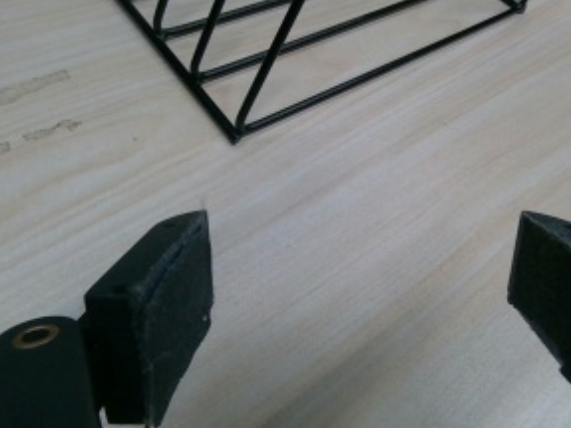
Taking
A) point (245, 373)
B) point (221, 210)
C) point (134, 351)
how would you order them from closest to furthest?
point (134, 351)
point (245, 373)
point (221, 210)

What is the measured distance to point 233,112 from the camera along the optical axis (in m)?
0.179

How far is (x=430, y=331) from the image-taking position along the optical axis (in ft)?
0.454

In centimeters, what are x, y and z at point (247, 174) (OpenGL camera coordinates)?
(-1.4, 1.5, -16.4)

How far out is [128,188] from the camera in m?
0.157

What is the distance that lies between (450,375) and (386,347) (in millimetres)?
22

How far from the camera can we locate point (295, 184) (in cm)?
16.4

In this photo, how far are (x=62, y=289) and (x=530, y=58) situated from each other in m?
0.237

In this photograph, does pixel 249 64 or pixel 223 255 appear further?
pixel 249 64

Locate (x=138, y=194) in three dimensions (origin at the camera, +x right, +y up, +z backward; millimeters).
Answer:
(-51, 7, -156)

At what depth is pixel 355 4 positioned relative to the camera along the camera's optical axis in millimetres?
224

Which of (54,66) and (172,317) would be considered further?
(54,66)

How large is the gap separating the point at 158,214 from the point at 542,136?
16.9 cm

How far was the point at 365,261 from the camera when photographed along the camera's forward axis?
0.149 meters

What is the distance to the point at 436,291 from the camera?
0.478 ft

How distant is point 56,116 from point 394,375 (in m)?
0.153

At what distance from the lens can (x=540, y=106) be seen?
0.198 m

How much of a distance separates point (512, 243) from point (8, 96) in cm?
20.0

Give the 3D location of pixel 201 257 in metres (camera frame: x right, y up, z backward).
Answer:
(-0.016, -0.009, -0.089)

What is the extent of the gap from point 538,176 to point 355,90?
88 mm

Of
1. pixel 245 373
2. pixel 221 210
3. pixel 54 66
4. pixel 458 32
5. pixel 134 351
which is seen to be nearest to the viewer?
pixel 134 351

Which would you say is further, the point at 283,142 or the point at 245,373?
the point at 283,142

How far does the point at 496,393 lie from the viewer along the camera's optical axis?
5.10 inches
